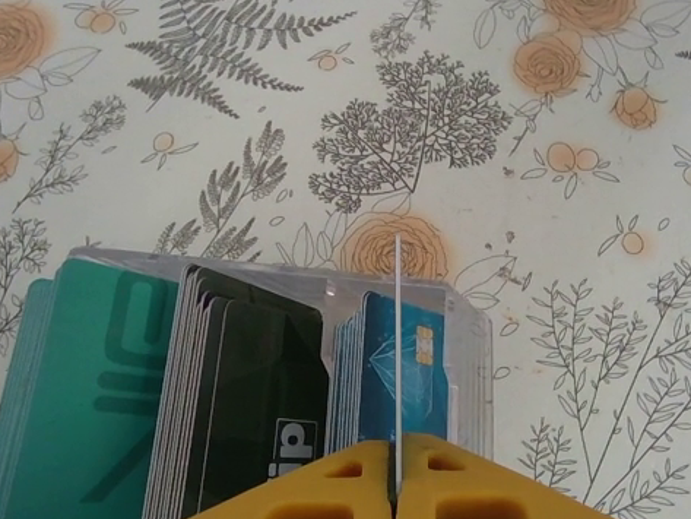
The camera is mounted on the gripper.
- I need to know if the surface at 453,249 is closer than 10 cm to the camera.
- no
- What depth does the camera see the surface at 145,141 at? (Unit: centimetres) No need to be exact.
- around 23 cm
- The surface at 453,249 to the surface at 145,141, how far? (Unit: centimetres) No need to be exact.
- around 13 cm
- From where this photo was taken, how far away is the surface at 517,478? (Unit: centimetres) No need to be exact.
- around 7 cm
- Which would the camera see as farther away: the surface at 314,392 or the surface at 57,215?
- the surface at 57,215
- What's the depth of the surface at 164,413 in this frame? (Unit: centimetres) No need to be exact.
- around 14 cm
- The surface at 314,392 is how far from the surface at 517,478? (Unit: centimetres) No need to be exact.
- around 9 cm
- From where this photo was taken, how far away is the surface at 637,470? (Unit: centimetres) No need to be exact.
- around 18 cm
